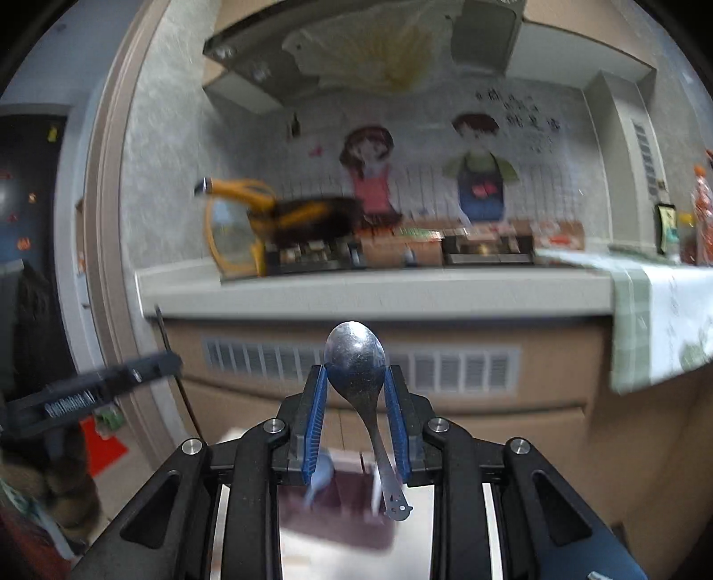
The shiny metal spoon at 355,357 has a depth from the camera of 12 centimetres.
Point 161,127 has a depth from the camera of 50 centimetres.
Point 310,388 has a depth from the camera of 10 centimetres.
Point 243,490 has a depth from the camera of 5 centimetres.
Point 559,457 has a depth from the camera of 34 centimetres.
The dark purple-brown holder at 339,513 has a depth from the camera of 23 centimetres.
